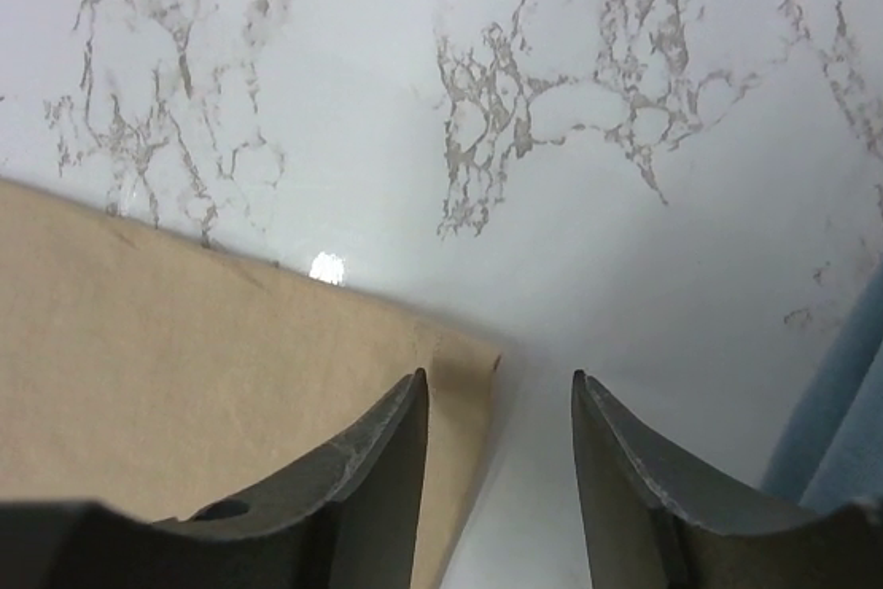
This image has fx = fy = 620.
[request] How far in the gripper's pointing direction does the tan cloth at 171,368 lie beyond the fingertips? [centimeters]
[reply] about 1.9 cm
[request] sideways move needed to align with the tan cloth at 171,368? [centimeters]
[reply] left by 9.1 cm
